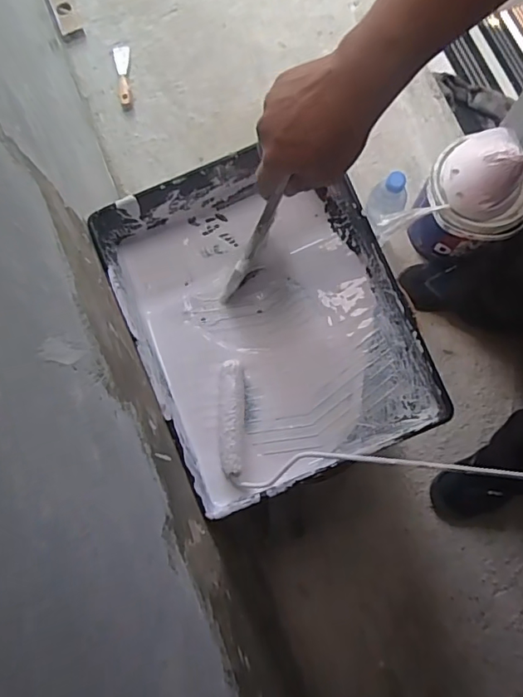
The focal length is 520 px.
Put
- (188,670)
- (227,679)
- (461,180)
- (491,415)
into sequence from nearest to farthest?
(188,670) → (227,679) → (461,180) → (491,415)

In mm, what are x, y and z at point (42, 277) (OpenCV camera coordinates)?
(-137, -44, 324)

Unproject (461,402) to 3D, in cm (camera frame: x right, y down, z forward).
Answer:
(40.6, 11.0, 105.0)

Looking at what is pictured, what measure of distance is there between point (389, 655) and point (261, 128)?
932 mm

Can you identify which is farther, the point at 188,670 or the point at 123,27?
the point at 123,27

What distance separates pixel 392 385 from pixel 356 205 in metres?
0.20

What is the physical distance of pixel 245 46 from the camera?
4.136ft

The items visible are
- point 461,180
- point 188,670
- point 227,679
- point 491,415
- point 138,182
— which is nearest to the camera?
point 188,670

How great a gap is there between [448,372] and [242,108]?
30.05 inches

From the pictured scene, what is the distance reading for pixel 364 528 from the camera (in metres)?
0.99

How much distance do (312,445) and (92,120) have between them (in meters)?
1.01

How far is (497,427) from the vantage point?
3.331 ft

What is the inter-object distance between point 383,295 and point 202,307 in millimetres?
206

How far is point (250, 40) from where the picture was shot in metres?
1.26

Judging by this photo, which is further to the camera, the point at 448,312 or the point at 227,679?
the point at 448,312

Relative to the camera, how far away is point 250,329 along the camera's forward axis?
1.939 ft

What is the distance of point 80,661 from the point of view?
7.22 inches

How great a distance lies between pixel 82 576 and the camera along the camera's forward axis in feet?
0.66

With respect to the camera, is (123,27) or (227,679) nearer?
(227,679)

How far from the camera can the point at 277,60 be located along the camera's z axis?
1.24m

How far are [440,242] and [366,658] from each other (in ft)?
2.62

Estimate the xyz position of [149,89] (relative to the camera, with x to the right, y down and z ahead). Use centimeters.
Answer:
(-26.7, -61.9, 123.8)

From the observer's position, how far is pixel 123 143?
1.20 meters
